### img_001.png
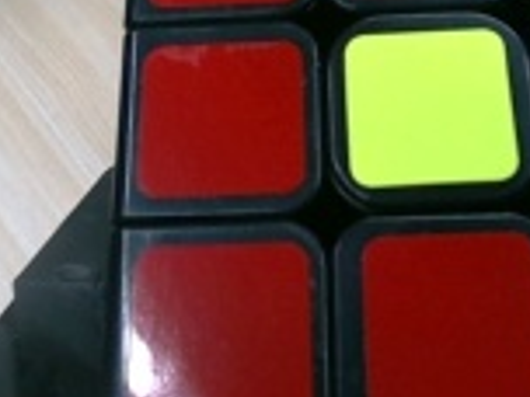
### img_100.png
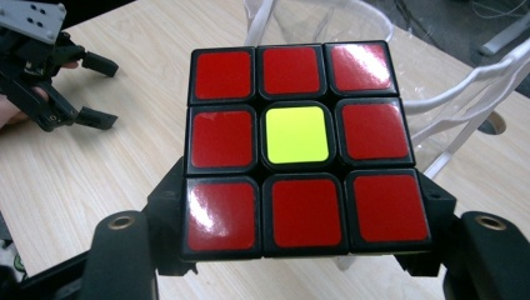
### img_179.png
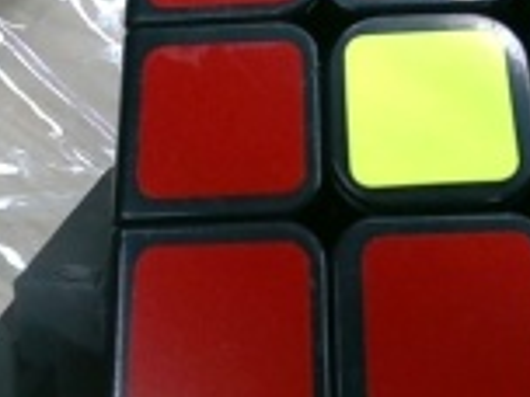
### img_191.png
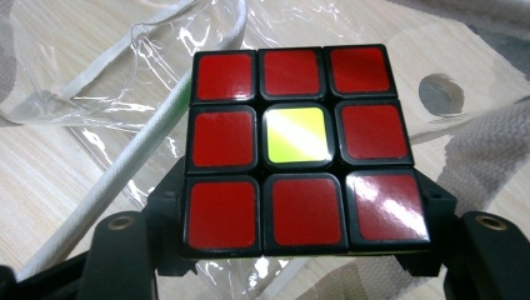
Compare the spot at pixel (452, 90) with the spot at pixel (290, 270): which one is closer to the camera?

spot at pixel (290, 270)

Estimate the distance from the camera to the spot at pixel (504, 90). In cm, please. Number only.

28.3

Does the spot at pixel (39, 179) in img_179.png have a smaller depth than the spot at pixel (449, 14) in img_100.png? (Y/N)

Y

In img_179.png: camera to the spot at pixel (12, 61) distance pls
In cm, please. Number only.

30.2

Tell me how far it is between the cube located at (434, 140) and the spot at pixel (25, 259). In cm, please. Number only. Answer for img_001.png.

23.0

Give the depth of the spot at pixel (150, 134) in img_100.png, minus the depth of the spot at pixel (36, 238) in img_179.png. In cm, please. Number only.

5.9

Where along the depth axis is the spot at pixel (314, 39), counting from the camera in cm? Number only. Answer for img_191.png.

27.4

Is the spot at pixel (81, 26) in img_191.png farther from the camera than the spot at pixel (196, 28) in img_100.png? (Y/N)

N

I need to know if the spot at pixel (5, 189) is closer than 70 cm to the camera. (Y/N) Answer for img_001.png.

Y

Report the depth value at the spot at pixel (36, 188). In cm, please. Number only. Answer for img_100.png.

30.1

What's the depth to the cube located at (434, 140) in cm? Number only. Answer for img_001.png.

5.5

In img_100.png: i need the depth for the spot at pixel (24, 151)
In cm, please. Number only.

32.4

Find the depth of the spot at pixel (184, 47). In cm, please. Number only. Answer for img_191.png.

25.8

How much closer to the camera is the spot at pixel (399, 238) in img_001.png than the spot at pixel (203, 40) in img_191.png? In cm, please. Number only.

20.7

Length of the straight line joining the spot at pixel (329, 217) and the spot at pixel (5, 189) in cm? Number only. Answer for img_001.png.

23.9

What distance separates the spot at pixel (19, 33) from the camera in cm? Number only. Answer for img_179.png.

30.5

